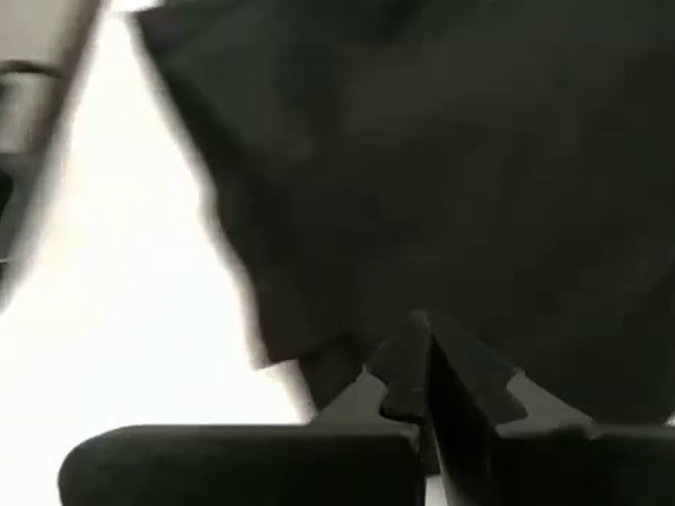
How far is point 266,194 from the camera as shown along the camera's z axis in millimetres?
199

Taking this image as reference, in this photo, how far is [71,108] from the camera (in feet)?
0.76

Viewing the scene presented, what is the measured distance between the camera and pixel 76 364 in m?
0.18

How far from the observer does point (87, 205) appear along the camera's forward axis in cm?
20.8

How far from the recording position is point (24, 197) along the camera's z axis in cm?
19.5

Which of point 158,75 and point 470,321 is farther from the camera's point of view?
point 158,75

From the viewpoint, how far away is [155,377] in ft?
0.56

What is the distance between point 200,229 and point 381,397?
152mm

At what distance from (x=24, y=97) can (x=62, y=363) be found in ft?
0.41

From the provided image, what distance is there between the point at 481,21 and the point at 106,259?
0.688ft

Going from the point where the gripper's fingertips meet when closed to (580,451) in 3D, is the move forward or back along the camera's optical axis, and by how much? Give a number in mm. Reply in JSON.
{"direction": "back", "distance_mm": 71}

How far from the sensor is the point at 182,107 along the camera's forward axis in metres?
0.23

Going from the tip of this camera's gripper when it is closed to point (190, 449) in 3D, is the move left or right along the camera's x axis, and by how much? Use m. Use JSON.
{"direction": "left", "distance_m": 0.032}

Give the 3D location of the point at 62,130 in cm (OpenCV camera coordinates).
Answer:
(-12.8, -5.7, 22.5)

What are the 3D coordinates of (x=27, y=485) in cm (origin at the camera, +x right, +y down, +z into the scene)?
(-10.2, 7.7, 16.0)

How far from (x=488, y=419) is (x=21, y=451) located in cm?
17.2

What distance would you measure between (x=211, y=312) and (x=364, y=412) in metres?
0.13

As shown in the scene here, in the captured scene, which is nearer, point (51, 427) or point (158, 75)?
point (51, 427)

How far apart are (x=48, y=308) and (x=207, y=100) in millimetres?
115

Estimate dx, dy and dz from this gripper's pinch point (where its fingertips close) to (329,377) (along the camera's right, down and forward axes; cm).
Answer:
(-2.3, 2.5, 5.3)

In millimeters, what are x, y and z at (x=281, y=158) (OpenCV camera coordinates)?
(-24, -42, 206)

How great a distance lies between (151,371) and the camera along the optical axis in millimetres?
173

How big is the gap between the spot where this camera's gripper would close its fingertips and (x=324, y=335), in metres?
0.07

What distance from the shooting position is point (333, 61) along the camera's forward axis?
229 mm
